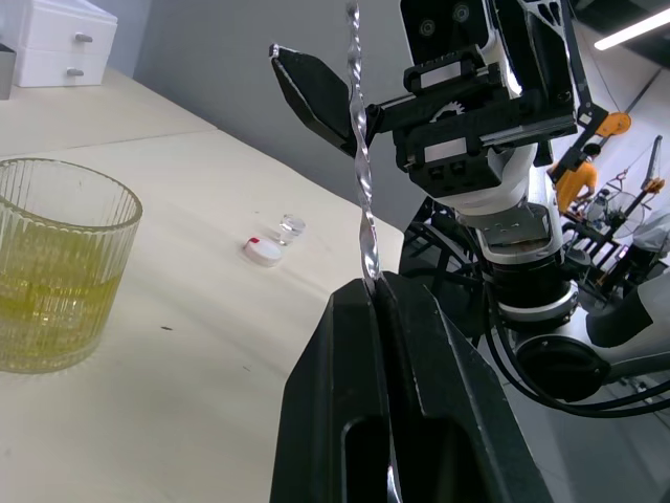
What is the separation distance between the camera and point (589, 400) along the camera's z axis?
31.5cm

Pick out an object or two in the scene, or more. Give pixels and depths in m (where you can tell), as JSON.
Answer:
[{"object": "glass stopper", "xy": [289, 223]}, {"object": "small white cap", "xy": [262, 248], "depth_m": 0.430}]

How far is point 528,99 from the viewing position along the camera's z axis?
0.158 meters

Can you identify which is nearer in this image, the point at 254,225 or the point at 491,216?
the point at 491,216

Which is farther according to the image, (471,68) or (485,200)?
(485,200)

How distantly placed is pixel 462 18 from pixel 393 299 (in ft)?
0.550

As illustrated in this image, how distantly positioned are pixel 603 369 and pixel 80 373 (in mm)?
349

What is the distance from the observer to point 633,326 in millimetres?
288

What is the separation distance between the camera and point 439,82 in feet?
0.575

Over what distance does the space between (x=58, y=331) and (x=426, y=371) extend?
0.222m

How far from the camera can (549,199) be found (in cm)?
27.0

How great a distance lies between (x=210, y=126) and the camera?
2.392 feet

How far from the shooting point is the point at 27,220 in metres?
0.183

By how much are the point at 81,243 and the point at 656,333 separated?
14.00 inches

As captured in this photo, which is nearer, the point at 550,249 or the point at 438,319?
the point at 438,319

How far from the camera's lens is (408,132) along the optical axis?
18.4 centimetres

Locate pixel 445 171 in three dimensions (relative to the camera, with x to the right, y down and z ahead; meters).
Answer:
(0.047, -0.034, 0.176)

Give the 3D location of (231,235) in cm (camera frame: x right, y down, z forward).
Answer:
(-10.9, -1.6, 44.2)
